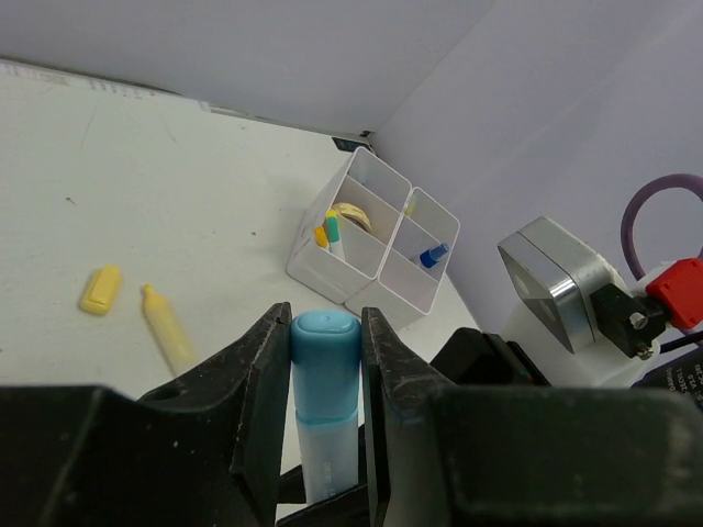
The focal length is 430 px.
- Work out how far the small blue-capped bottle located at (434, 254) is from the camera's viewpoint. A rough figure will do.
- 58 centimetres
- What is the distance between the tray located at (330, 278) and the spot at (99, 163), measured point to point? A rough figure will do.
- 29 centimetres
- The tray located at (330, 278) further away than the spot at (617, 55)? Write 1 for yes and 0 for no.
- 0
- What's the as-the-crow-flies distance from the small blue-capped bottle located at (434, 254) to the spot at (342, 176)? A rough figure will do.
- 16 centimetres
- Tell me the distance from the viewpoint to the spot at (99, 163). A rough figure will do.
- 47 centimetres
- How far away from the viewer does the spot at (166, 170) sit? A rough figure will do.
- 53 centimetres
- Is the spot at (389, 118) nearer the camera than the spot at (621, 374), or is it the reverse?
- the spot at (621, 374)
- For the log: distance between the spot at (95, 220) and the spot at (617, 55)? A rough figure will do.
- 76 centimetres
